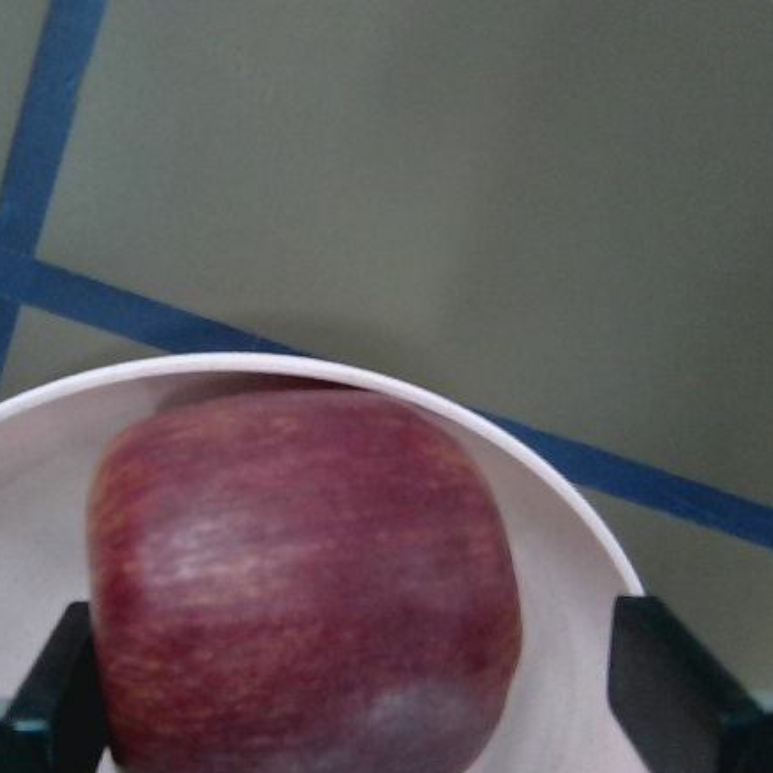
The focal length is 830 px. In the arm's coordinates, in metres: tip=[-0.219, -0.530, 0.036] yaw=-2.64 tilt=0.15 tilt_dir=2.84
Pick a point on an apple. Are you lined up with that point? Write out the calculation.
Apple: pixel (307, 618)
Where the gripper would land: (359, 620)
Offset right in the picture ~ -0.013 m
Offset up in the picture ~ 0.022 m
Picture right, in the arm's axes = (cos(yaw), sin(yaw)) = (cos(-2.64), sin(-2.64)) = (-0.877, -0.481)
Picture up, in the arm's axes = (-sin(yaw), cos(yaw)) = (0.481, -0.877)
Move = offset right * picture right + offset up * picture up = -0.013 * (-0.877, -0.481) + 0.022 * (0.481, -0.877) = (0.022, -0.013) m
New position = tip + move = (-0.219, -0.530) + (0.022, -0.013) = (-0.197, -0.543) m
Distance to move = sqrt(0.022**2 + (-0.013)**2) = 0.026 m
Lined up (within 0.02 m)? 0.026 >= 0.02, so no
